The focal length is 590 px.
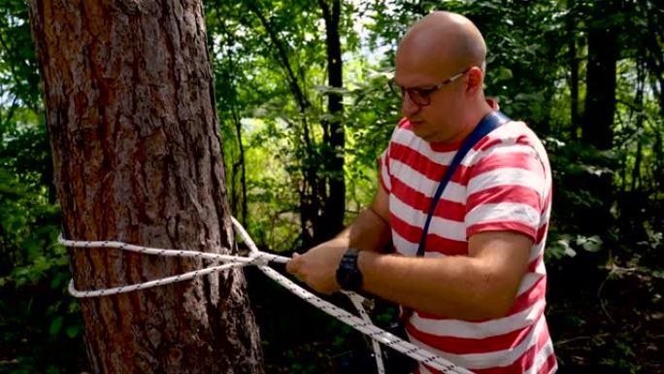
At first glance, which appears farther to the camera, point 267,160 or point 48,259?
point 267,160

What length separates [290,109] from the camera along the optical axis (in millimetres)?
5793

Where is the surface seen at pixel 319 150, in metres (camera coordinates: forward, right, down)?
(5.68, -0.12, -0.35)

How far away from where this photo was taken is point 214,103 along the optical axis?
1.77m

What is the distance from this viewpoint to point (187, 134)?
1.65m

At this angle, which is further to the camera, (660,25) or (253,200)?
(253,200)

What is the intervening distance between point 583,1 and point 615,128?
2.45 metres

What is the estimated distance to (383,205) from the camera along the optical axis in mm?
1897

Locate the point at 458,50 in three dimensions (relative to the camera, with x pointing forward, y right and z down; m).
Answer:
(1.53, 0.33, -0.35)

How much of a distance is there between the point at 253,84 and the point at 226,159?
44.1 inches

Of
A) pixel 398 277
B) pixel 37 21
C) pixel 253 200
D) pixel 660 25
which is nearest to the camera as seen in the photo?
pixel 398 277

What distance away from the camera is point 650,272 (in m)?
4.45

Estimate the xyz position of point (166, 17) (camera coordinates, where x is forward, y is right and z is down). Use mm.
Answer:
(1595, -444, -453)

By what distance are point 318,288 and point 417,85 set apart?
590 mm

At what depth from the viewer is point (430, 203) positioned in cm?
159

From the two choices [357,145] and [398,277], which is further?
[357,145]

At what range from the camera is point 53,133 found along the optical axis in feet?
5.39

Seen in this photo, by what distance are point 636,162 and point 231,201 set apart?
15.4 ft

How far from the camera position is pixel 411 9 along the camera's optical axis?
144 inches

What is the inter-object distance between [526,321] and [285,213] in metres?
5.79

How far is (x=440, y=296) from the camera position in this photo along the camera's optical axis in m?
1.30

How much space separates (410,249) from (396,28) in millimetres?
2332

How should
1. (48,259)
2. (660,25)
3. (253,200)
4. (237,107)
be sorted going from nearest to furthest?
(48,259), (660,25), (237,107), (253,200)
